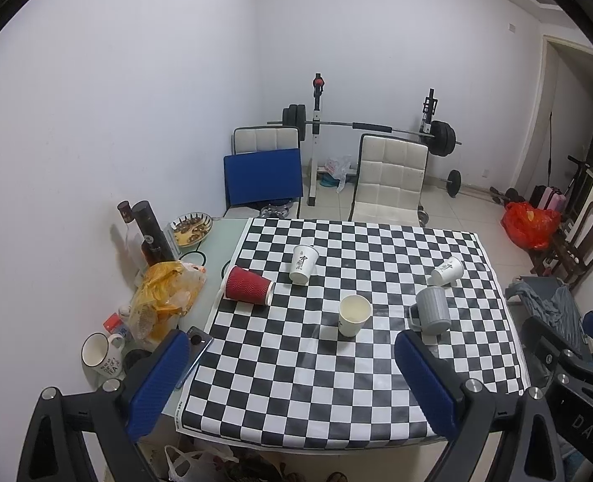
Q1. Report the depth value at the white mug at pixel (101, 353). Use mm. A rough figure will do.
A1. 453 mm

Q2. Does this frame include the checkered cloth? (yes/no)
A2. yes

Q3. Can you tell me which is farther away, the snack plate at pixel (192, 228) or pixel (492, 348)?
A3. the snack plate at pixel (192, 228)

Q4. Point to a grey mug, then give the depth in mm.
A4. (433, 316), 534 mm

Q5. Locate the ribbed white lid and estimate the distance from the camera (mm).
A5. not in frame

